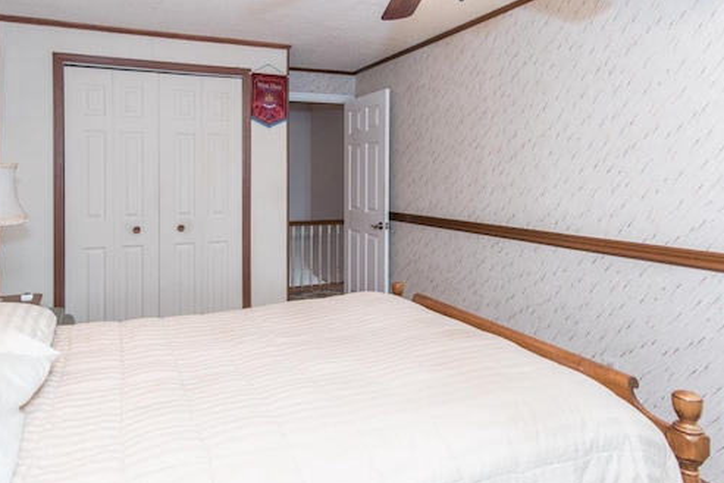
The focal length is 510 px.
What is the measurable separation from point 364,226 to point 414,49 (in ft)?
5.01

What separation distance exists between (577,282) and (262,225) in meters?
2.34

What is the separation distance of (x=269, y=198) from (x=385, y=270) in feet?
3.64

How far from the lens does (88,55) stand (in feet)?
11.0

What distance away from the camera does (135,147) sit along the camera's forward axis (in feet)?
11.8

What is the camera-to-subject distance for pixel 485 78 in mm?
3319

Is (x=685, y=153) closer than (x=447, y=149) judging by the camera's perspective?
Yes

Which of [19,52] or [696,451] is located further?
[19,52]

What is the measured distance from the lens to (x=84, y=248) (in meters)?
3.49

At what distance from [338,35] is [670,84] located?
85.6 inches

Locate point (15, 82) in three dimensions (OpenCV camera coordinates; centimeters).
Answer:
(-229, -105, 319)

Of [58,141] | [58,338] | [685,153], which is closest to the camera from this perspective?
[58,338]

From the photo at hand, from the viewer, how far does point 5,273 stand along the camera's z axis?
327 centimetres

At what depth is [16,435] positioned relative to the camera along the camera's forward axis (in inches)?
42.8

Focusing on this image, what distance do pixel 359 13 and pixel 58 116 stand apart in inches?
84.1

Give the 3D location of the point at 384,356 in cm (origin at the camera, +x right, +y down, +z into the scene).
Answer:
(7, 38, 173)

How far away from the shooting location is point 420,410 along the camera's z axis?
134 centimetres

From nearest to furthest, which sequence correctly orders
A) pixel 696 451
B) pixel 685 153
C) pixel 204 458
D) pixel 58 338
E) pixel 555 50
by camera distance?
pixel 204 458 < pixel 696 451 < pixel 58 338 < pixel 685 153 < pixel 555 50

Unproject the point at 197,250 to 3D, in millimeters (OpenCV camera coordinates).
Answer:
(-1256, 65, 3841)

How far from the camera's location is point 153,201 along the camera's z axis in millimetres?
3670

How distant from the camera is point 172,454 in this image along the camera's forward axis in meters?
1.10

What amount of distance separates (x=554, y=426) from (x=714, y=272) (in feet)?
4.18

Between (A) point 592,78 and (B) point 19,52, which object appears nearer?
(A) point 592,78
